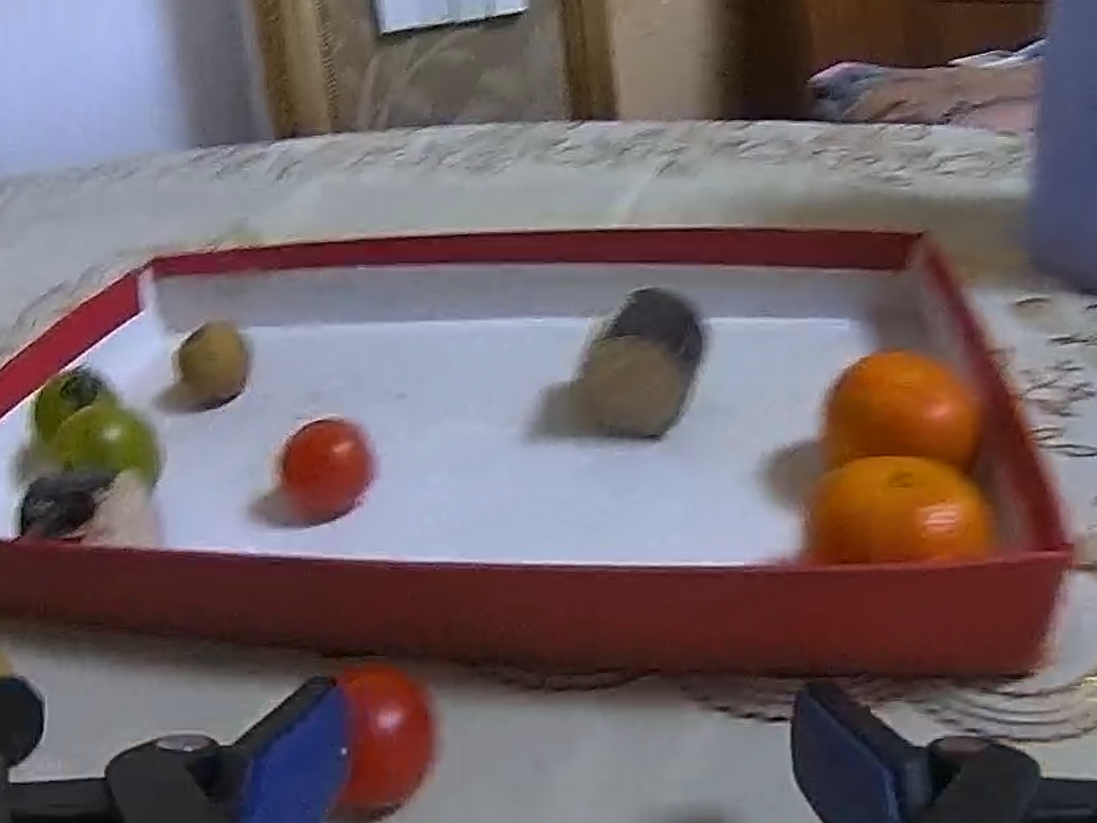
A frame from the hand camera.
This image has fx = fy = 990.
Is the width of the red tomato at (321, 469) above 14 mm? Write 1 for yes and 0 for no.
1
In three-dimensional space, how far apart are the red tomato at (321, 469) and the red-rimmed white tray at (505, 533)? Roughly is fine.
54 mm
